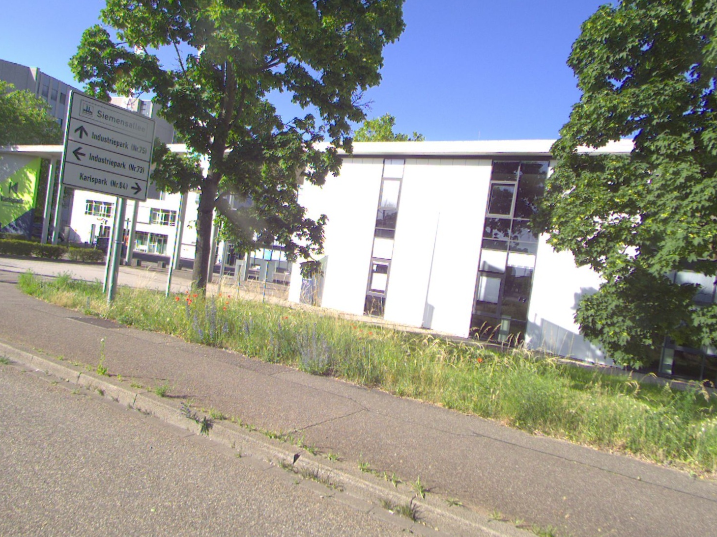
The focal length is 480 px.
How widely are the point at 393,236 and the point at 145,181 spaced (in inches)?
573

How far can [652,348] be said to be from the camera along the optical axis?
791 centimetres

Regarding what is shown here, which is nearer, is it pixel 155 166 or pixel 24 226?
pixel 155 166

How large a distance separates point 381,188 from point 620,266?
1718 centimetres

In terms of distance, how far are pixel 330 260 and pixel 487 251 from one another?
26.7 ft

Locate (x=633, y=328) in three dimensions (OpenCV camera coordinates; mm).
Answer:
(4557, 964, 8100)

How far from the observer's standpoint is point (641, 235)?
7.84m

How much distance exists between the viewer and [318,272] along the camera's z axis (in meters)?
14.1

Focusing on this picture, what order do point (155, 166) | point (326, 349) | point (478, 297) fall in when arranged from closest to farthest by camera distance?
point (326, 349)
point (155, 166)
point (478, 297)

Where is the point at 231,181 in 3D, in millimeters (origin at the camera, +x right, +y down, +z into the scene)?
(-3840, -2532, 14633)

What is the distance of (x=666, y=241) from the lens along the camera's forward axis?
780 centimetres

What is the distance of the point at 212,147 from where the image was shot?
13004mm

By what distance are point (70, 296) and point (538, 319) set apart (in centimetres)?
1669

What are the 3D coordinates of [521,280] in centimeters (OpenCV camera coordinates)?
(912, 63, 2728)

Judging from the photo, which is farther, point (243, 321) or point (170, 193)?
point (170, 193)

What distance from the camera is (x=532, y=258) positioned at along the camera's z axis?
20.2 metres

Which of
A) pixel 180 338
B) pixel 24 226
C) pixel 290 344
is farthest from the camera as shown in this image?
pixel 24 226

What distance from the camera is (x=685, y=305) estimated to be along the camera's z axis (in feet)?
26.8

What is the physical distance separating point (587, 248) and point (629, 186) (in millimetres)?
1345

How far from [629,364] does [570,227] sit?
2459 millimetres

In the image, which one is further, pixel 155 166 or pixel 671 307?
pixel 155 166

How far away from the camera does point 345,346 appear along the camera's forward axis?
7307 millimetres

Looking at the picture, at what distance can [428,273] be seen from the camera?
22.5 metres
